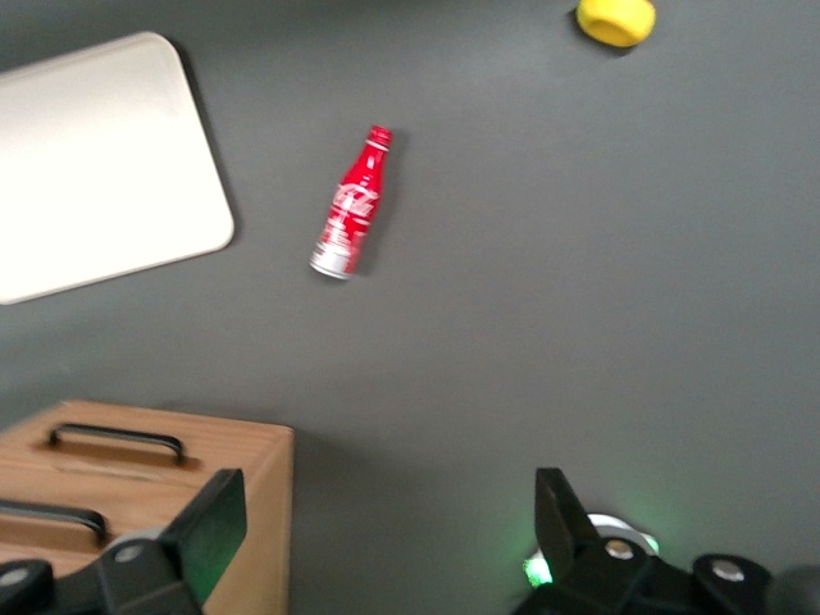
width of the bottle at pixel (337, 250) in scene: 2.1 inches.
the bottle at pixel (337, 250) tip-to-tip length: 7.4 inches.
